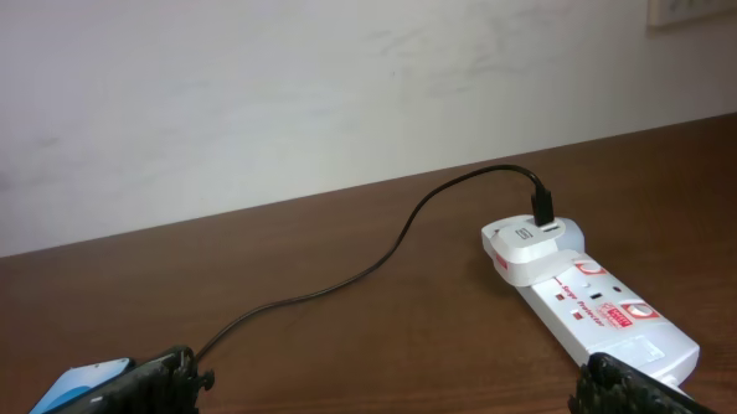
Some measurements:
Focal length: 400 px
Right now, the phone is 41.1 cm from the gripper tips.
